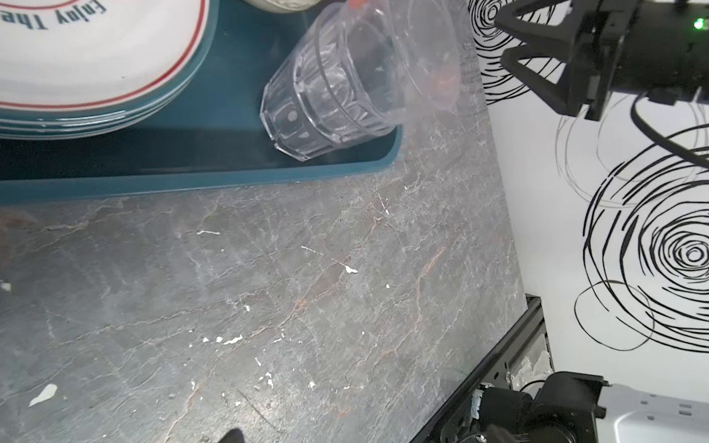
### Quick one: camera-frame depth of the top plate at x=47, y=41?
17.8cm

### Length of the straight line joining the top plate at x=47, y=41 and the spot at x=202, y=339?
17.0cm

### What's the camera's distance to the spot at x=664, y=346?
52.7cm

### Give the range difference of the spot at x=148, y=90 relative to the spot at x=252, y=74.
-9.6cm

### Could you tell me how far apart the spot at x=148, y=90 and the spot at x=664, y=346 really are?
76.3cm

